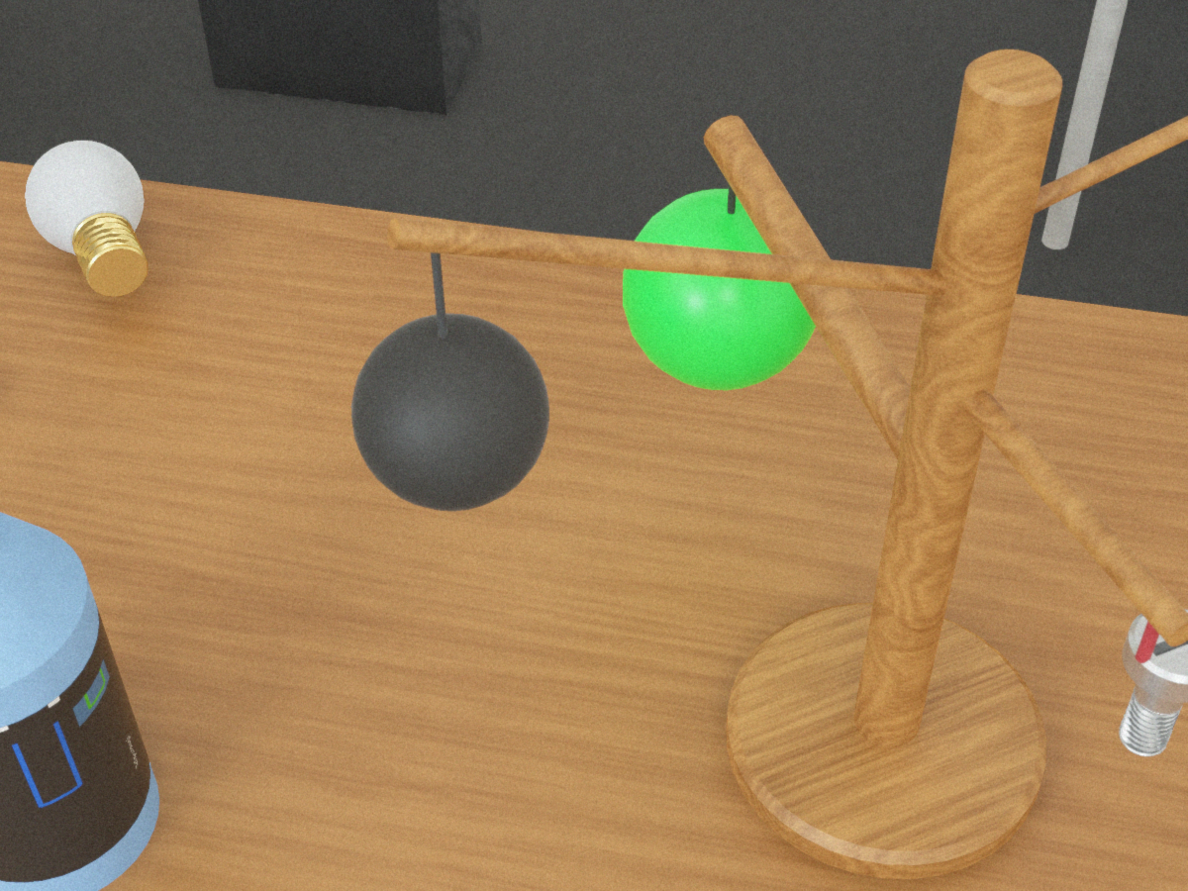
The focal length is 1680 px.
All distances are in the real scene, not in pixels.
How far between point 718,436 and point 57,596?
0.920 ft

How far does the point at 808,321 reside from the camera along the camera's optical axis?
54.4 cm

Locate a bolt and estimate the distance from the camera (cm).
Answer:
(1152, 692), 39.1 cm

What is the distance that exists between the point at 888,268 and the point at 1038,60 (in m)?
0.057

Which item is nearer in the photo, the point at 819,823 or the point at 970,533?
the point at 819,823

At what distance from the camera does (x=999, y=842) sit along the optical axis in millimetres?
516

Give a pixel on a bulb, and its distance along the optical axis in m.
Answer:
[91, 212], 0.692 m

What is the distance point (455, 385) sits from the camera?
0.344 meters

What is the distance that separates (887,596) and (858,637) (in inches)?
3.14

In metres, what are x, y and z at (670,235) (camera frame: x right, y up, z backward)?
(0.024, 0.067, -0.537)

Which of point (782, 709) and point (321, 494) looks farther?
point (321, 494)

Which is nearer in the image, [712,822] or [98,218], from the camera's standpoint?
[712,822]

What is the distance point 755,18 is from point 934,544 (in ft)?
5.816

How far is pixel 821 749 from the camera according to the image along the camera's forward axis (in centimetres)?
53.1

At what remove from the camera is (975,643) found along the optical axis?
22.09 inches

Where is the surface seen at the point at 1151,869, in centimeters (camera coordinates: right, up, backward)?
(17.1, -13.0, -51.6)

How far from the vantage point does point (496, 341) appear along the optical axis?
0.354m

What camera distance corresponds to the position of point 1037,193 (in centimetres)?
38.5

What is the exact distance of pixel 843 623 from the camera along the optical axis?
0.567m
